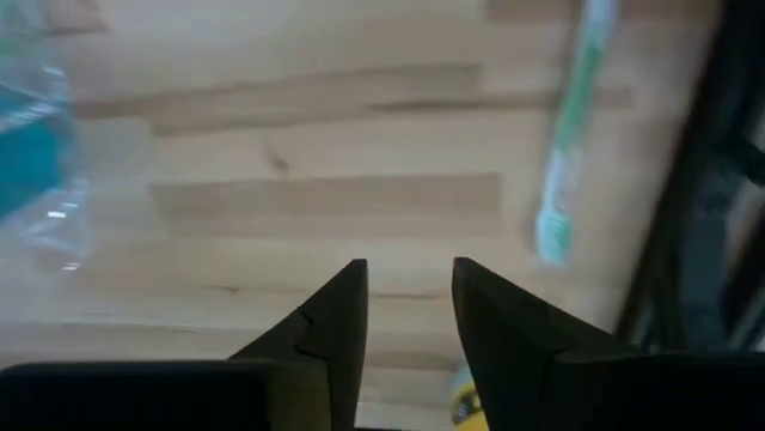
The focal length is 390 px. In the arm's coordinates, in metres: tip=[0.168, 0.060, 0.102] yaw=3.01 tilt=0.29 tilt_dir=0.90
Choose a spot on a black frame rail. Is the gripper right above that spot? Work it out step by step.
Black frame rail: pixel (695, 307)
Going straight down, the gripper lands at: (434, 124)
Offset right in the image: about 0.137 m
Offset up in the image: about -0.071 m
Image right, in the arm's axes = (cos(yaw), sin(yaw)) = (cos(3.01), sin(3.01)) = (-0.991, 0.131)
Image up, in the arm's axes = (-sin(yaw), cos(yaw)) = (-0.131, -0.991)
Move = offset right * image right + offset up * image up = 0.137 * (-0.991, 0.131) + (-0.071) * (-0.131, -0.991) = (-0.126, 0.088) m
Goal = tip + move = (0.168, 0.060) + (-0.126, 0.088) = (0.042, 0.148) m
Distance to move = sqrt((-0.126)^2 + 0.088^2) = 0.154 m
Lined up (within 0.02 m)? 0.154 >= 0.02, so no
